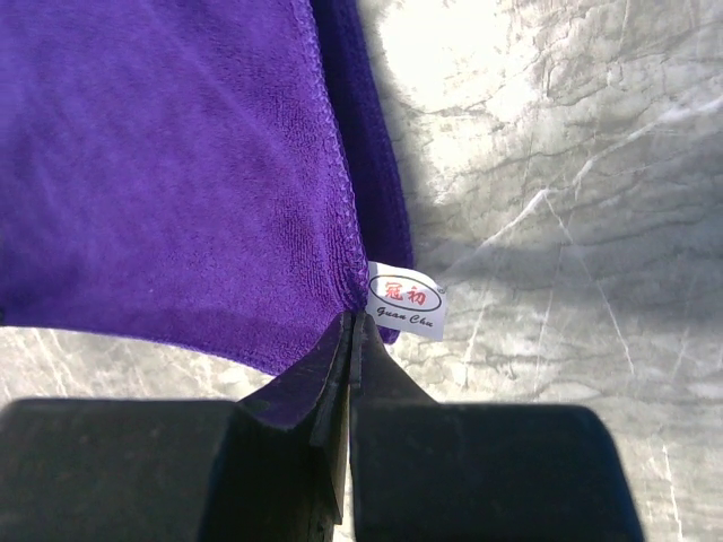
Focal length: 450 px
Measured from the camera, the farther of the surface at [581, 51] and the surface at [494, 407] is the surface at [581, 51].
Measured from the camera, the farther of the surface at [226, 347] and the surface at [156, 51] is the surface at [226, 347].
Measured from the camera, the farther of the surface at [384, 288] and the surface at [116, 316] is the surface at [116, 316].
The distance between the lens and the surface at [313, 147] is 6.0 inches.
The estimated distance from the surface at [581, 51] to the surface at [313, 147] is 3.3 inches.
